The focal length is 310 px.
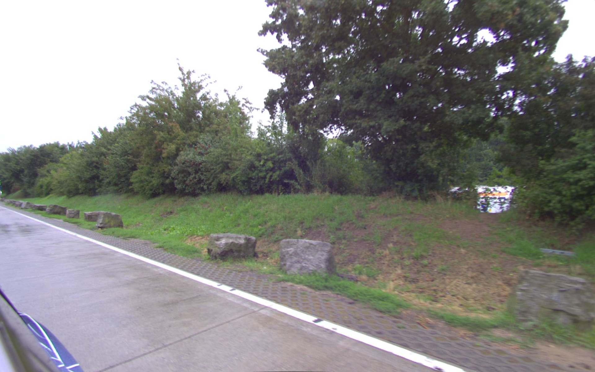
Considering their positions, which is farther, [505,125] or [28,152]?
[28,152]

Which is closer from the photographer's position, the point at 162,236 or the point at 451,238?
the point at 451,238

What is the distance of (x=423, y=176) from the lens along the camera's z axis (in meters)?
9.03

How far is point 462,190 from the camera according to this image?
807 centimetres

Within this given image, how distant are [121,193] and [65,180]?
16470 millimetres

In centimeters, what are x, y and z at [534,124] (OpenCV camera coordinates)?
(664, -160, 848)

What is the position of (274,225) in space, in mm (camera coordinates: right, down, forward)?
(-563, 1223, 9527)

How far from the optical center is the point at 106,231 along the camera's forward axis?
1177 cm

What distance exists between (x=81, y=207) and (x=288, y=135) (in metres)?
18.8

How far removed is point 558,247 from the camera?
6021 millimetres

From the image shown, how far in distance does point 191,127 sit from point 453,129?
44.3ft

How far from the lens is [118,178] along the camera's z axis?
68.3 feet

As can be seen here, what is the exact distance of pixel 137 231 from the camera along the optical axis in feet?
37.9

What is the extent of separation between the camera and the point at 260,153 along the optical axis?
1326cm

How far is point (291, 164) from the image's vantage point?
41.4 ft

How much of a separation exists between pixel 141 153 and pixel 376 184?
665 inches

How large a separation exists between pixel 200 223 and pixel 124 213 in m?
8.71

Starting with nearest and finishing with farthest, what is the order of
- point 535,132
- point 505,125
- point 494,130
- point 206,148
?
1. point 535,132
2. point 505,125
3. point 494,130
4. point 206,148

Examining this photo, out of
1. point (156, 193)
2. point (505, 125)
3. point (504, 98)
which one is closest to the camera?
point (504, 98)

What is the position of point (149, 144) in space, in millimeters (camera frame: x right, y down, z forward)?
(-8813, -2400, 18996)

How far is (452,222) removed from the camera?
709cm

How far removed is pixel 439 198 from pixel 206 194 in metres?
10.6
